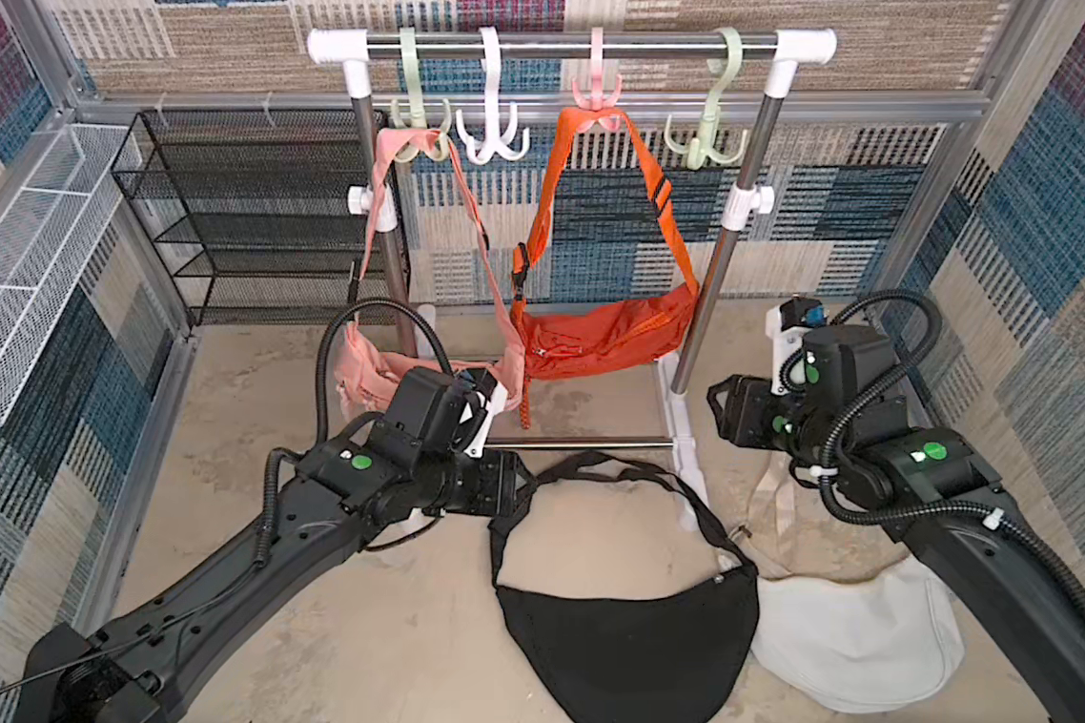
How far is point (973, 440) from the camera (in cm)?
102.2
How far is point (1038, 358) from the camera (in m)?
0.894
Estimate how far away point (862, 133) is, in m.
1.023
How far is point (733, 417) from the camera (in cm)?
70.2
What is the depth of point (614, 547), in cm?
94.4
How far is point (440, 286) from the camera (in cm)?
123.3
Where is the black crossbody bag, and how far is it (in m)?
(641, 667), 0.829 m
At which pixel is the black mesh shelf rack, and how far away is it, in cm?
(268, 196), 109.2 cm
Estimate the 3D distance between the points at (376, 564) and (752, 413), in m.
0.522
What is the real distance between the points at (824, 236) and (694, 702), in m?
0.755
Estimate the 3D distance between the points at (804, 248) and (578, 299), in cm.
37.8
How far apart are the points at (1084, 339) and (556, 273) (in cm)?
71.1
